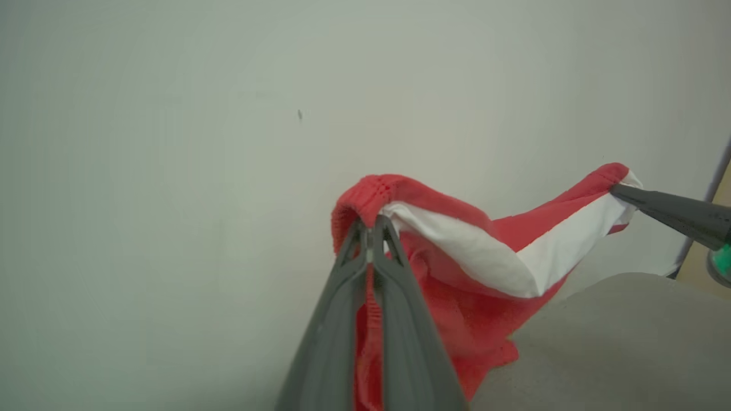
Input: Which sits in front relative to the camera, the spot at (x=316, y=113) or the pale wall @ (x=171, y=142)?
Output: The pale wall @ (x=171, y=142).
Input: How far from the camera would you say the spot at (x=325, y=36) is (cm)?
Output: 25.2 cm.
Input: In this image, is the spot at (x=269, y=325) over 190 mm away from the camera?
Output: Yes.
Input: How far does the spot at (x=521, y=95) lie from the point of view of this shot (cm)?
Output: 39.9 cm.
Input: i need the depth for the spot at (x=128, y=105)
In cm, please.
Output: 20.1 cm.
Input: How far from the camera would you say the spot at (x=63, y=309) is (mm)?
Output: 216 mm.
